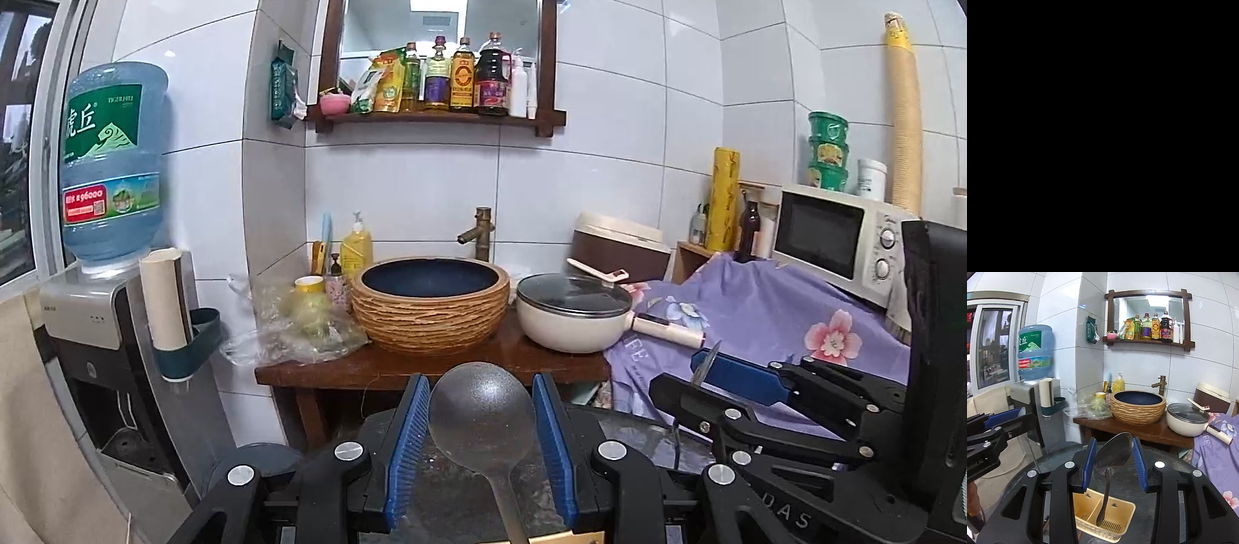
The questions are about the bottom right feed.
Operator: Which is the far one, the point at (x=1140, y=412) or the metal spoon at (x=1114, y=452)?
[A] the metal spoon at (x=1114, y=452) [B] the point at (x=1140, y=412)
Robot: [B]
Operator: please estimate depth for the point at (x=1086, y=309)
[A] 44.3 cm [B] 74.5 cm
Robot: [B]
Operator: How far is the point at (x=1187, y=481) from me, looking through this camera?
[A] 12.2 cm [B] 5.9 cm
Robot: [B]
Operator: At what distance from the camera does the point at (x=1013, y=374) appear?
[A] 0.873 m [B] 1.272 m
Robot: [A]
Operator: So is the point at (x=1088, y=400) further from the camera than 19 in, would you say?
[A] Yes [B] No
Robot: [A]
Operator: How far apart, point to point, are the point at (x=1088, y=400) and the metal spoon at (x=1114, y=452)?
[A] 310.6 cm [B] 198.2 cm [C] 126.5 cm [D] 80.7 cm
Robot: [D]
